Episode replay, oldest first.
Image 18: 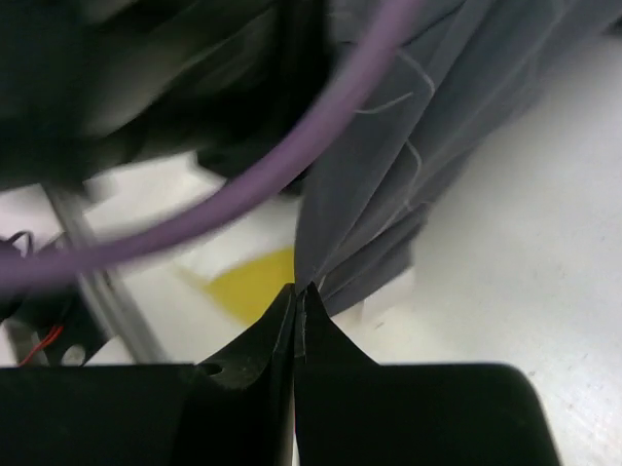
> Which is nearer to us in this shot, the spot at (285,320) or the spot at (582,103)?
The spot at (285,320)
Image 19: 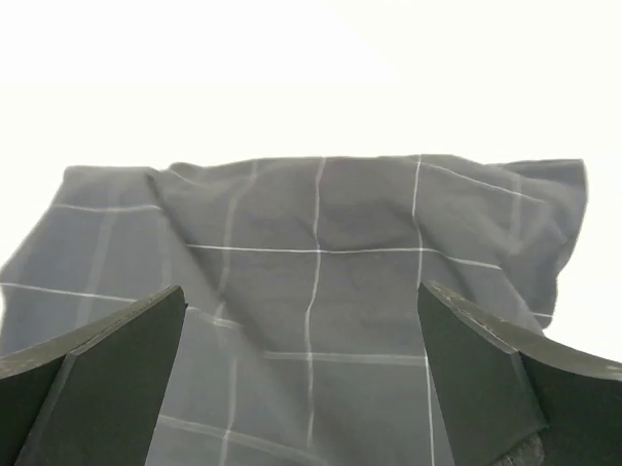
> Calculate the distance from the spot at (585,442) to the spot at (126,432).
10.1 cm
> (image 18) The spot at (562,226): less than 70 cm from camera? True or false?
True
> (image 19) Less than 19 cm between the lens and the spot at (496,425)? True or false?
True
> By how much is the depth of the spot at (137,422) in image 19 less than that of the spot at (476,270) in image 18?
24.4 cm
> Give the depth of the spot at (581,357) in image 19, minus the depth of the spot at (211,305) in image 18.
-34.7 cm
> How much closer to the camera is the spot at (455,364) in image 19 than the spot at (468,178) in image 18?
28.6 cm
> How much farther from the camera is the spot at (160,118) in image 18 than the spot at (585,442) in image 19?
6.2 cm
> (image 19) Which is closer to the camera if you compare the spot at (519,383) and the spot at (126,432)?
The spot at (519,383)
